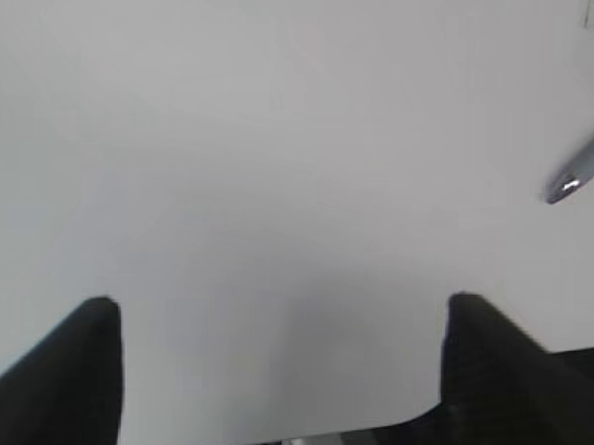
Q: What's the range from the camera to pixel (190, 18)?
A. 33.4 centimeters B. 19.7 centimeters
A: A. 33.4 centimeters
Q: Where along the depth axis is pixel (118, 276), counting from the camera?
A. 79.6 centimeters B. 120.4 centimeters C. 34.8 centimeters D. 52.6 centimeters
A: C. 34.8 centimeters
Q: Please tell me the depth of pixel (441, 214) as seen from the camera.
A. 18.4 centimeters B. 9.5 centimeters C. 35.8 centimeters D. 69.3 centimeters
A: C. 35.8 centimeters
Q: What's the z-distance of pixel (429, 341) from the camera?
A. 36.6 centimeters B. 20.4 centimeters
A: A. 36.6 centimeters
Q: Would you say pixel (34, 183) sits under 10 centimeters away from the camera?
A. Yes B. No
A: B. No
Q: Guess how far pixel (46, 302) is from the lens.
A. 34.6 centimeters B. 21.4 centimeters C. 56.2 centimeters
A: A. 34.6 centimeters
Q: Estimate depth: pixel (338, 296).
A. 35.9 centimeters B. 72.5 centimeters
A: A. 35.9 centimeters
